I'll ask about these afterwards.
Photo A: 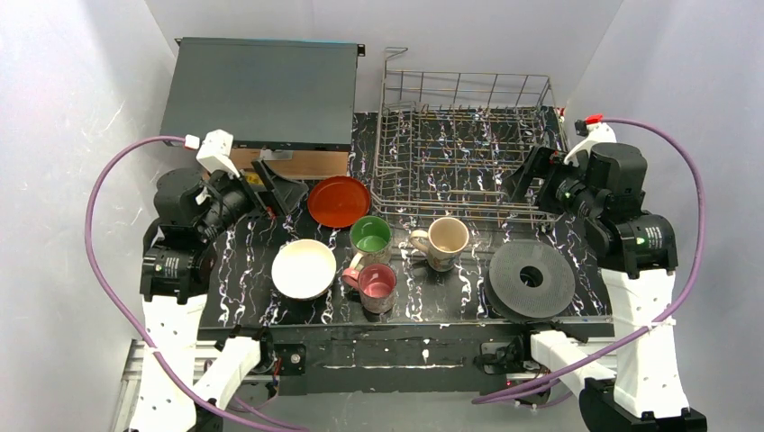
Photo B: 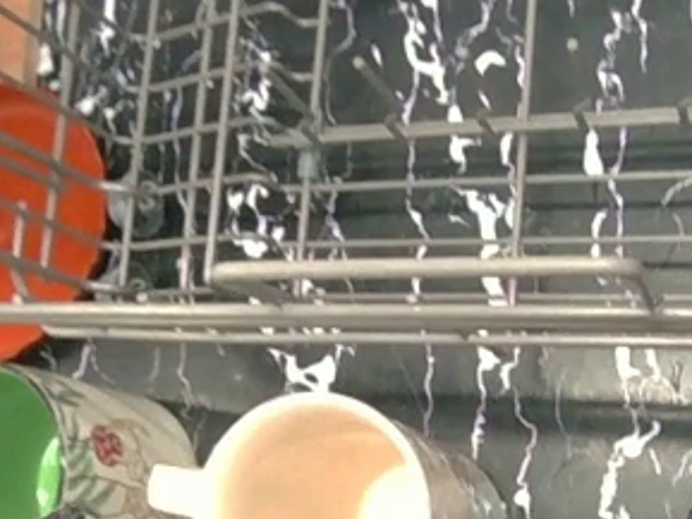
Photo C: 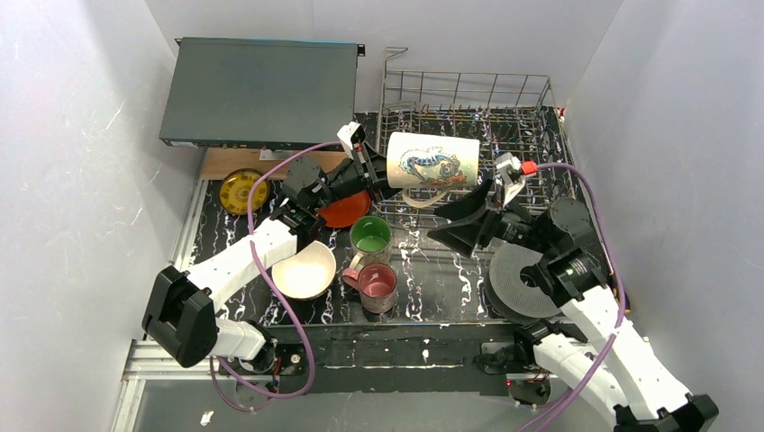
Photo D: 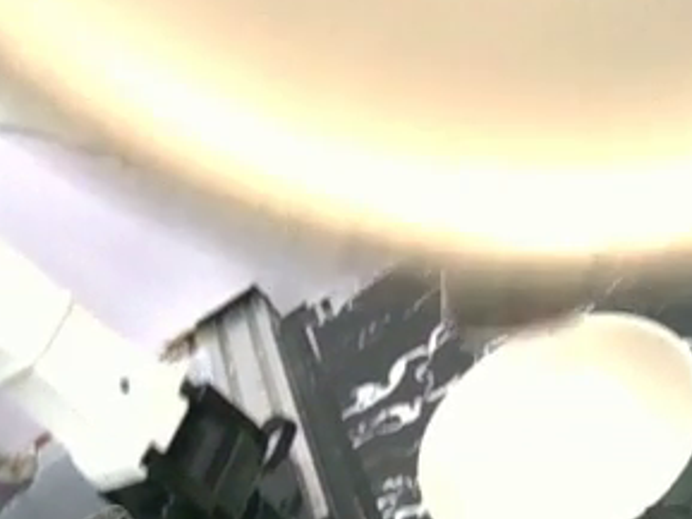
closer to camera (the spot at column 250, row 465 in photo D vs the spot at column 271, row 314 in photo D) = The spot at column 250, row 465 in photo D.
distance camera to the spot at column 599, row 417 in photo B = 46.9 cm.
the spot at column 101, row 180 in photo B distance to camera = 55.8 cm.
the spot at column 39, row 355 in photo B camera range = 60.7 cm.
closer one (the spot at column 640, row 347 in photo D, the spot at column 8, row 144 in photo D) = The spot at column 640, row 347 in photo D.
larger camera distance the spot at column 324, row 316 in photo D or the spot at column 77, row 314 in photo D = The spot at column 324, row 316 in photo D.
